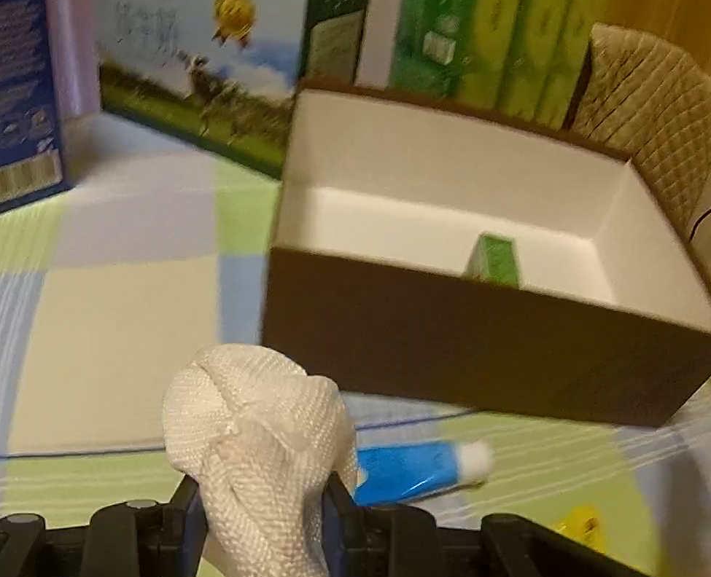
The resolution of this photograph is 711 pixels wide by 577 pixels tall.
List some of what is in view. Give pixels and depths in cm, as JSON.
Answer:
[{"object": "tall blue carton", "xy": [3, 63], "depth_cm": 35.2}, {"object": "white gauze roll", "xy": [256, 414], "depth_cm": 13.7}, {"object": "blue tube", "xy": [416, 468], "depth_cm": 32.2}, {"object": "open brown box", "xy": [483, 347], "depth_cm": 33.5}, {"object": "milk case", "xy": [206, 48], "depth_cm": 47.8}, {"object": "small green box", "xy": [494, 261], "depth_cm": 41.7}]

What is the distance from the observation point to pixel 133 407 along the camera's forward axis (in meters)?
0.33

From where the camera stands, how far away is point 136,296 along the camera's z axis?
398 mm

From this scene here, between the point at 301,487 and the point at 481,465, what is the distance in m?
0.23

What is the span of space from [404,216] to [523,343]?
236 millimetres

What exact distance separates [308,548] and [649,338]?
29.6 cm

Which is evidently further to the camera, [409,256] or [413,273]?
[409,256]

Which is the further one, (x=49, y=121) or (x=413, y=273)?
(x=49, y=121)

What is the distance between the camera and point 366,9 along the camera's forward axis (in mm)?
506

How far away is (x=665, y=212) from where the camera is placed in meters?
0.44

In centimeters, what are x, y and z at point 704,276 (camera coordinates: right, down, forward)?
(28.9, -1.8, 38.2)

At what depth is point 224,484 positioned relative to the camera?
121mm

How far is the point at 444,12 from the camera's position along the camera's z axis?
472mm

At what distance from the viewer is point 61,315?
0.37 meters

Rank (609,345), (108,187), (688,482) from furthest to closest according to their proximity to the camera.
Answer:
(108,187)
(688,482)
(609,345)

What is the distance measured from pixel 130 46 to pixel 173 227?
9.18 inches

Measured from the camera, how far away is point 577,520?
318 millimetres

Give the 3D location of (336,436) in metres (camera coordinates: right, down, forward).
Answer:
(-0.005, 0.040, 0.142)
